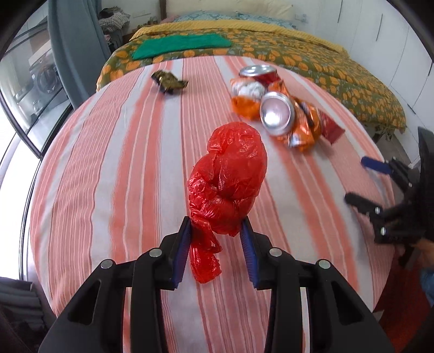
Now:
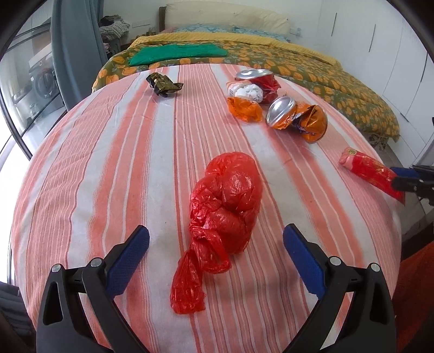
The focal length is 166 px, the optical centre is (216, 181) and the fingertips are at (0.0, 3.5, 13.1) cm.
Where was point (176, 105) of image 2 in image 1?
[182, 104]
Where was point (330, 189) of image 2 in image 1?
[326, 188]
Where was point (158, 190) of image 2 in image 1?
[170, 191]
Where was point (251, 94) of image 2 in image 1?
[254, 93]
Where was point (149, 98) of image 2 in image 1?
[155, 97]
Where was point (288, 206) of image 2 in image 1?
[285, 204]
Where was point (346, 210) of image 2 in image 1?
[340, 208]
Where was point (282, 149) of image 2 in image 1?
[283, 149]
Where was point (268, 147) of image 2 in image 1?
[269, 147]
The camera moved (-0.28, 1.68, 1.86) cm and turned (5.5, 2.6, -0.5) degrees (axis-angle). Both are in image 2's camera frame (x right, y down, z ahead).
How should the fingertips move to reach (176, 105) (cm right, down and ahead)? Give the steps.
In image 1: (182, 104)
Lens distortion: small
With the camera's turn undone = (182, 104) rotated by (-5.5, -2.6, 0.5) degrees = (176, 122)
Disparity in y = 122 - 105 = 17 px
Pixels from centre = 122 - 181 = -59 px
Depth = (focal length × move down - pixels from centre × move ahead) / disparity = (166 × 1.68 - (-59) × 1.86) / 17 = (278.88 - (-109.74)) / 17 = 388.62 / 17 = 22.9 cm
Right of the camera ≈ -6.2 cm
Down from the camera ≈ -11.6 cm
Offset = (right, down, depth) - fingertips = (-6.2, -11.6, 22.9) - (0.0, 3.5, 13.1) = (-6.2, -15.1, 9.8) cm
Would closing now pinch that exact spot? no
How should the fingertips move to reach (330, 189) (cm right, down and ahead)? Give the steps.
In image 1: (326, 188)
Lens distortion: large, but it mostly cancels out here
With the camera's turn undone = (326, 188) rotated by (-5.5, -2.6, 0.5) degrees = (316, 205)
Disparity in y = 205 - 189 = 16 px
Pixels from centre = 205 - 181 = 24 px
Depth = (focal length × move down - pixels from centre × move ahead) / disparity = (166 × 1.68 - 24 × 1.86) / 16 = (278.88 - 44.64) / 16 = 234.24 / 16 = 14.6 cm
Right of the camera ≈ 12.1 cm
Down from the camera ≈ 0.8 cm
Offset = (right, down, depth) - fingertips = (12.1, 0.8, 14.6) - (0.0, 3.5, 13.1) = (12.1, -2.7, 1.5) cm
Would closing now pinch that exact spot? no
